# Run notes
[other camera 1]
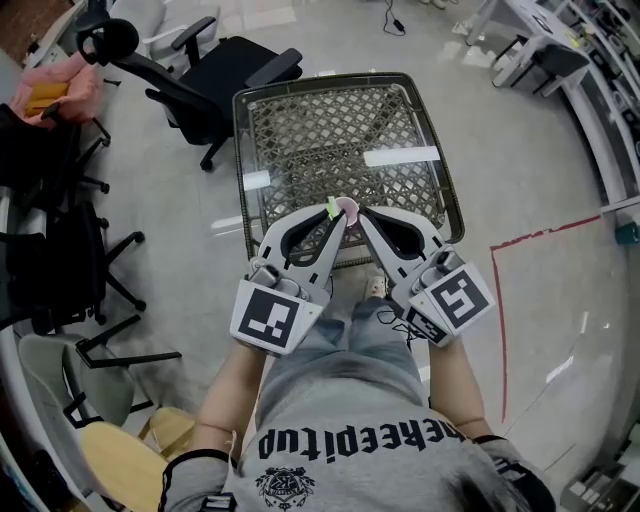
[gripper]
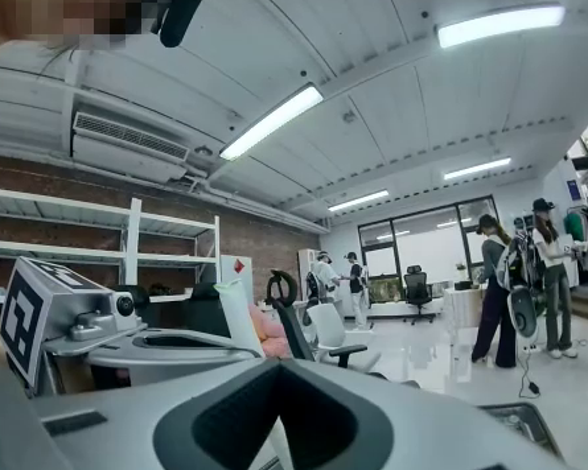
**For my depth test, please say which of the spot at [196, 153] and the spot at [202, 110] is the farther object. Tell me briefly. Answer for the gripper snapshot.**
The spot at [196, 153] is further away.

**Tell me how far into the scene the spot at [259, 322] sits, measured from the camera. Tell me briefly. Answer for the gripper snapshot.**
Looks like 2.14 m.

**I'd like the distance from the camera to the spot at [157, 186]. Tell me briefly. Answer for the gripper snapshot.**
I'd estimate 2.13 m.

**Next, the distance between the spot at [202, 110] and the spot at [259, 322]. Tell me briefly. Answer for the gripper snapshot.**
Roughly 2.31 m in a straight line.

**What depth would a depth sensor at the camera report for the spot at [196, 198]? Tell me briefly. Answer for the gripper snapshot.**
That's 2.66 m.

